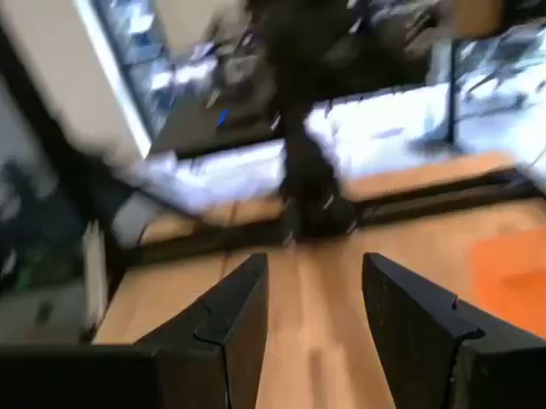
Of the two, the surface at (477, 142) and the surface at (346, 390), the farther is the surface at (477, 142).
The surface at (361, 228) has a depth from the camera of 64.3cm.
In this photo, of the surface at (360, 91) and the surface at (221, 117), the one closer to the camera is the surface at (360, 91).
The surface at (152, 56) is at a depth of 341.9cm.
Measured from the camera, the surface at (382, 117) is 328.0cm away.
